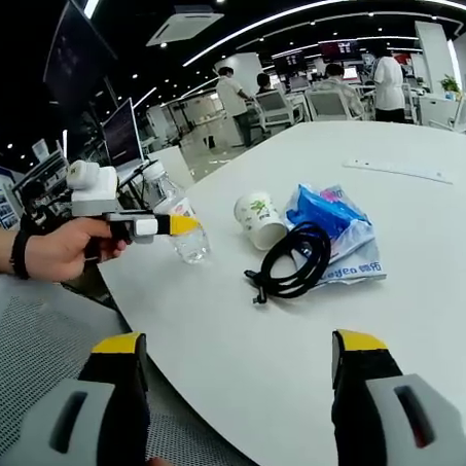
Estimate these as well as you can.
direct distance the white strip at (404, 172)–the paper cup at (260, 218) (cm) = 38
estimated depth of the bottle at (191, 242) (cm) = 32
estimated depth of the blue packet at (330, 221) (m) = 0.28
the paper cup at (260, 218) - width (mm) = 59
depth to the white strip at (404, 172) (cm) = 37
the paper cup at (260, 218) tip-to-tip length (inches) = 4
